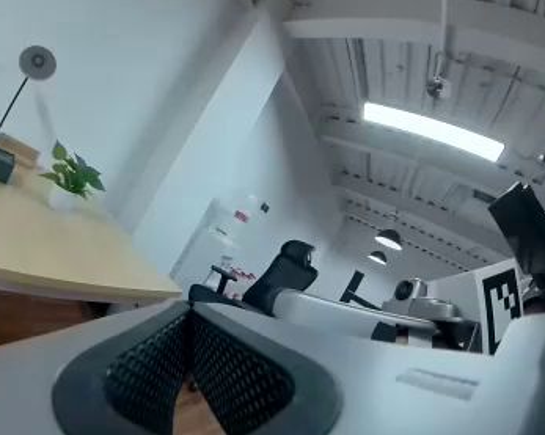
What's the as-the-crow-flies distance from the surface at column 366, row 247 to the plant at column 71, row 171?
A. 1199 cm
B. 151 cm
C. 302 cm
D. 601 cm
-> D
Is the plant at column 71, row 171 in excess of 130 cm from the lens?
A. Yes
B. No
-> B
In this picture, how far from the camera is the surface at column 146, row 113?
A. 123 cm
B. 256 cm
-> A
I need to know: is the surface at column 366, row 247 nearer the camera than the surface at column 162, row 197 is?
A. No
B. Yes
-> A
whats closer to the camera the surface at column 2, row 132 or the surface at column 165, row 253
A. the surface at column 165, row 253
B. the surface at column 2, row 132
-> B
Determine whether the surface at column 3, row 263 or the surface at column 77, row 241 is closer to the camera.
A. the surface at column 3, row 263
B. the surface at column 77, row 241
-> A
What's the 3D distance the surface at column 146, row 113 to the surface at column 162, row 197?
A. 27 cm
B. 55 cm
-> B
What's the as-the-crow-flies distance from the surface at column 165, row 253 to the surface at column 2, row 132?
A. 125 cm
B. 69 cm
-> A
